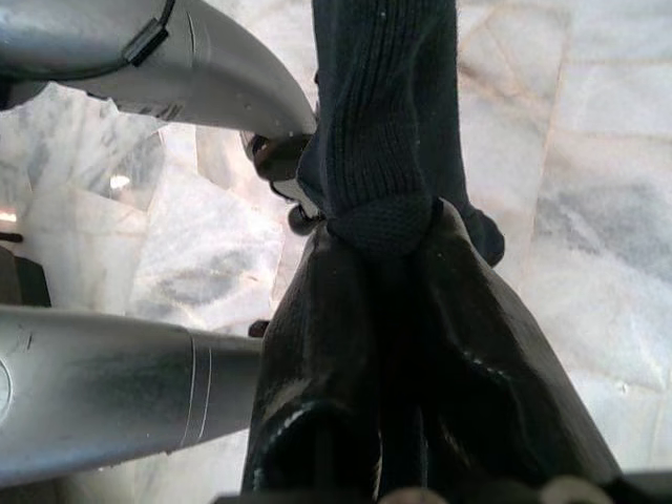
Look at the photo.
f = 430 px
1. How far is the point at 126,488 from where the picture was taken?
91.2 cm
2. How far into the scene is the point at 357,65, counting from the camera?
6.7 cm
3. delta depth the point at 546,111 vs the point at 636,387?
11.0 cm
4. Say whether the point at 60,358 sits closer to the lens than the point at 571,238 does.
yes
5. Could you work out the distance between the point at 357,65 and the point at 571,238?
79.8 cm
6. need distance the point at 636,387 to the point at 60,358
80.0 cm
